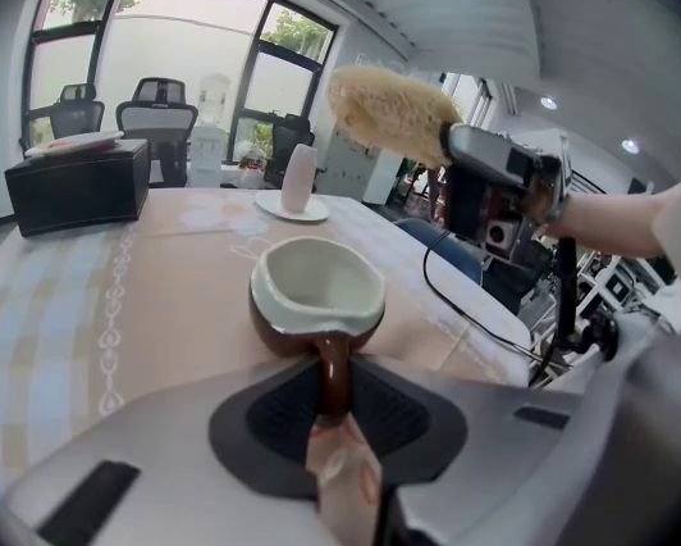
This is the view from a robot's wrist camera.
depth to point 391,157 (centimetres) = 248
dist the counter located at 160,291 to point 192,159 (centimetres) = 194
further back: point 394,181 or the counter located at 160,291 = point 394,181
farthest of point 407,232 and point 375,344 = point 407,232
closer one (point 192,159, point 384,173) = point 192,159
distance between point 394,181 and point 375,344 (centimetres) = 321
